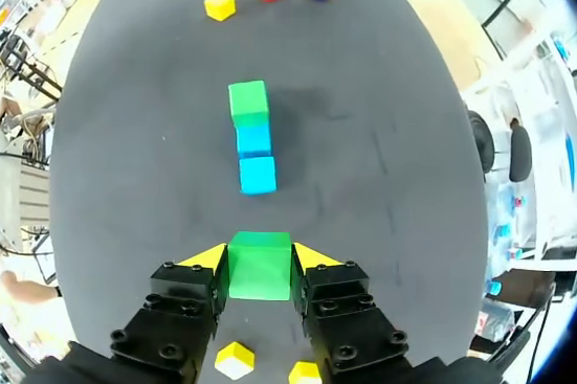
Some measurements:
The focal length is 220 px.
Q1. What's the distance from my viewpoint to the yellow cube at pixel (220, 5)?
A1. approximately 23.6 cm

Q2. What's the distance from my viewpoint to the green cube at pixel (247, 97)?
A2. approximately 17.6 cm

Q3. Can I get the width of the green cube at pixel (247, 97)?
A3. approximately 3.0 cm

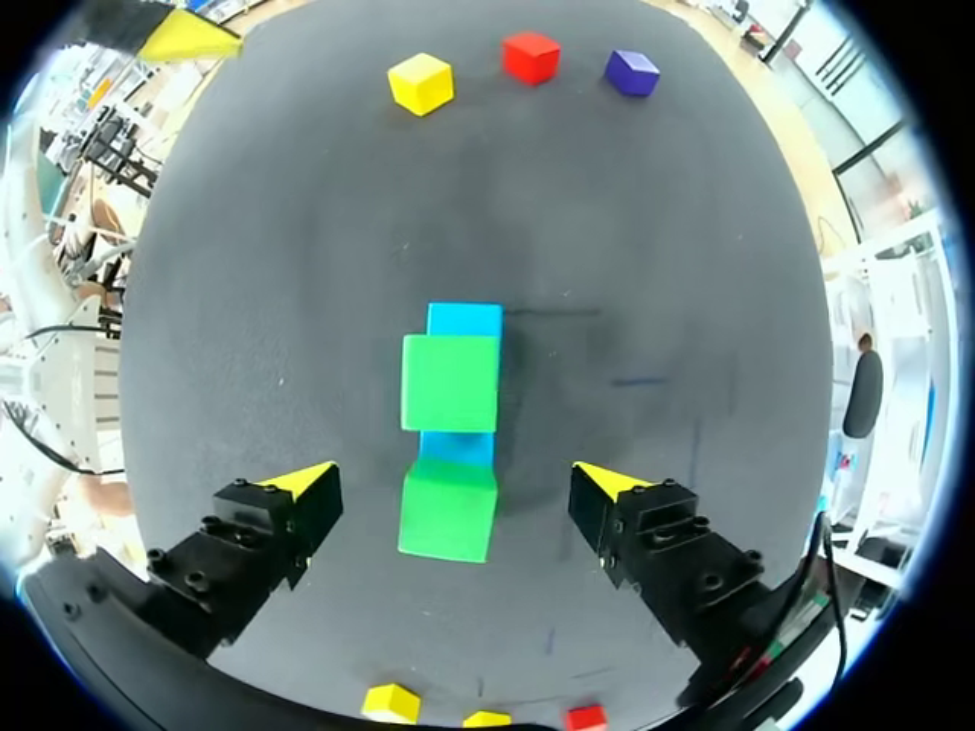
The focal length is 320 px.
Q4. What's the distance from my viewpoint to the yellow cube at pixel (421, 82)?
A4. approximately 14.1 cm

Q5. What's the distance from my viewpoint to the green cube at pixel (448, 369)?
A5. approximately 9.9 cm

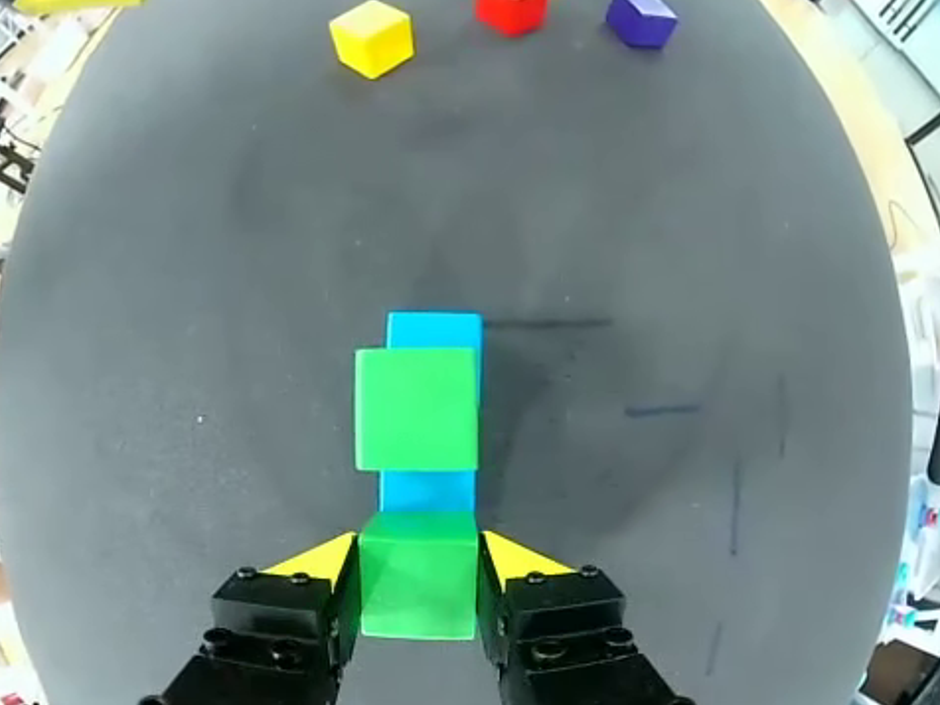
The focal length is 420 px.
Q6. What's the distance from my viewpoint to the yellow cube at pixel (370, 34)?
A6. approximately 14.3 cm

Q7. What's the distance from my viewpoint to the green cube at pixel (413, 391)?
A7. approximately 10.0 cm

